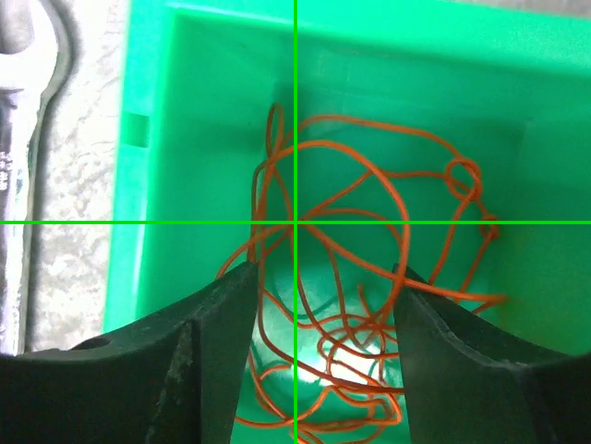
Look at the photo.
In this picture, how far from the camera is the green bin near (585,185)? About 3.7 in
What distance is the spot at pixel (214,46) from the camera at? About 4.0 in
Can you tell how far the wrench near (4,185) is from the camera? About 7.5 in
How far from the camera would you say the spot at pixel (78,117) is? About 7.1 in
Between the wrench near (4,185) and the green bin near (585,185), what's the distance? About 8.8 in
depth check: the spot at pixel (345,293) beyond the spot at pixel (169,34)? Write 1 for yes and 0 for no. 1
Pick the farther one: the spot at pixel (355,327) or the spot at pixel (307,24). The spot at pixel (355,327)
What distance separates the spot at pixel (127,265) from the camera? About 3.9 in
